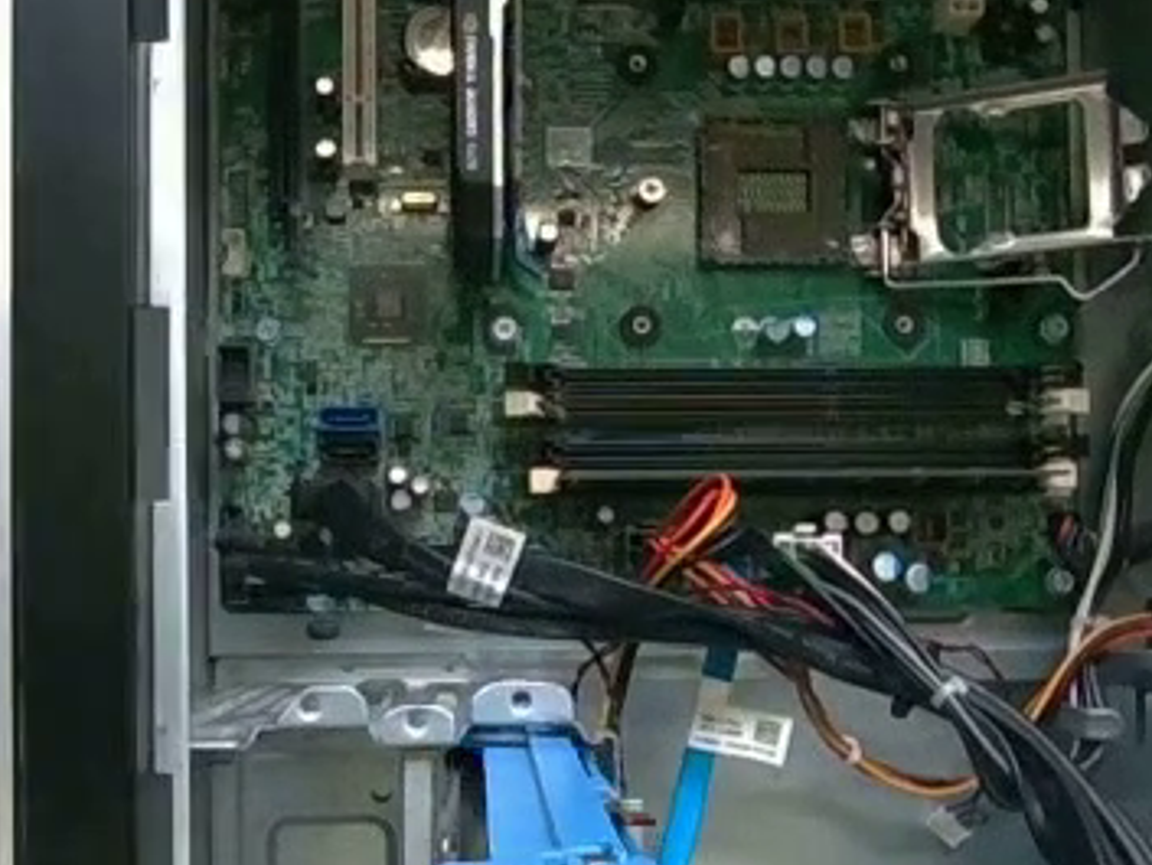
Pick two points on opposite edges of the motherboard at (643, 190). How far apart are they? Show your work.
Real span: about 24.2 cm
Endpoints: (220, 190), (1081, 190)
Span in the image = 1081 - 220 = 861 px
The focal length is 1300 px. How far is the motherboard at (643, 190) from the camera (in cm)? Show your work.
Distance from the camera = focal length * real span / span in the image = 1300 * 24.2 / 861 = 36.5 cm
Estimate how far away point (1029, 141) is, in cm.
36.8
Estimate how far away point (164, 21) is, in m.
0.213
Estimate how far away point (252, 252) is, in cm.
36.4
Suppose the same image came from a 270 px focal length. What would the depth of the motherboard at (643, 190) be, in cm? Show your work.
Distance from the camera = focal length * real span / span in the image = 270 * 24.2 / 861 = 7.6 cm
